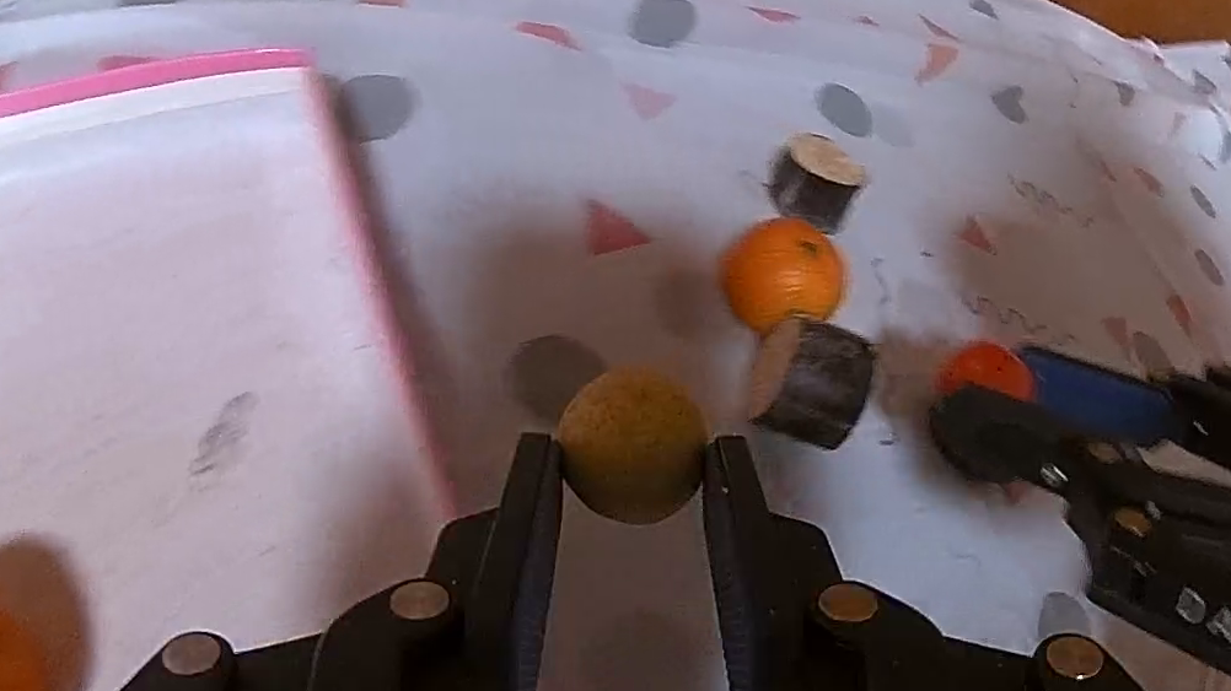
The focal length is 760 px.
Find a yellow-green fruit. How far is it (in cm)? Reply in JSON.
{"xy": [630, 428], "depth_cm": 11.8}
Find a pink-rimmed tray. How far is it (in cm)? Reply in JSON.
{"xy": [125, 389], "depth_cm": 16.0}
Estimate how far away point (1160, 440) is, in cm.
16.5
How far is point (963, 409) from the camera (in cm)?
17.4
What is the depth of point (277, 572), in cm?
14.6
